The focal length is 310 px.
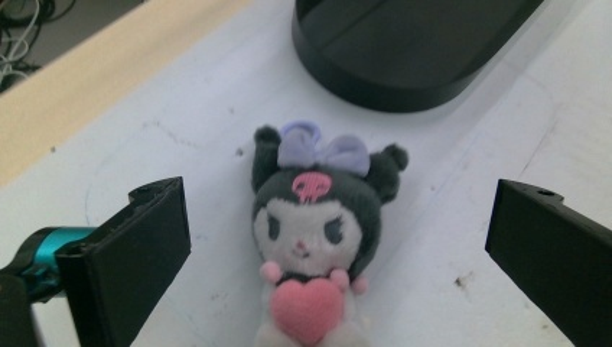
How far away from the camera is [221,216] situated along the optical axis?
19.1cm

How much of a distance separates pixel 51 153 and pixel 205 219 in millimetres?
113

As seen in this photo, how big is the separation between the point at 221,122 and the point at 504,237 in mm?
178

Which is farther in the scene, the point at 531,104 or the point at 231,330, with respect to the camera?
the point at 531,104

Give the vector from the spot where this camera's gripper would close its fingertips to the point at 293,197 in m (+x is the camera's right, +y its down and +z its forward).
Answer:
(-0.015, 0.003, 0.031)

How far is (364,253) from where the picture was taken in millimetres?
145

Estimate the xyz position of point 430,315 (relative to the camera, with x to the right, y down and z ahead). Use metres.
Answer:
(0.069, 0.079, 0.174)

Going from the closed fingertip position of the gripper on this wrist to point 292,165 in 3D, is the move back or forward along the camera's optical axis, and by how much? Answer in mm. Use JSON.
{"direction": "forward", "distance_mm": 43}

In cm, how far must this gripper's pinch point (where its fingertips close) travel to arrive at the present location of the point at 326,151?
5.5

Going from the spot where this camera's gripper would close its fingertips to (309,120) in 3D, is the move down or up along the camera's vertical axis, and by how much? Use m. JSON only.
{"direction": "up", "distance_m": 0.044}

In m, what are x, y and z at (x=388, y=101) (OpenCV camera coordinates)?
(0.055, -0.048, 0.209)

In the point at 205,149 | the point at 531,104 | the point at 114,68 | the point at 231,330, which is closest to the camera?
the point at 231,330

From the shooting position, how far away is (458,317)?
0.570 ft

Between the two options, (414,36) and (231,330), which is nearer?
(231,330)

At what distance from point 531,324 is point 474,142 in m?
0.11

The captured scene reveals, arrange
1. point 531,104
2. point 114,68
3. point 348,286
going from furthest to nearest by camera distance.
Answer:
point 114,68 → point 531,104 → point 348,286

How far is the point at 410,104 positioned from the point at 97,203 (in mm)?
210

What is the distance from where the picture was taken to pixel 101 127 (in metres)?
0.21

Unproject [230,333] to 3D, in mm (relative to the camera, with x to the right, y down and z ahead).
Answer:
(-41, 86, 167)

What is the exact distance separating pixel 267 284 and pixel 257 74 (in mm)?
154

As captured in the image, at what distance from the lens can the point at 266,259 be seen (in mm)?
144

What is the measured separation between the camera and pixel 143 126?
0.21 meters

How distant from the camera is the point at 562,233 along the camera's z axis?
0.07 meters

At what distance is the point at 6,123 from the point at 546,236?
12.54 inches

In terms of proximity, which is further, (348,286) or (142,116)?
(142,116)

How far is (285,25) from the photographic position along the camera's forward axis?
0.25 meters

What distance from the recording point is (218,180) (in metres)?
0.20
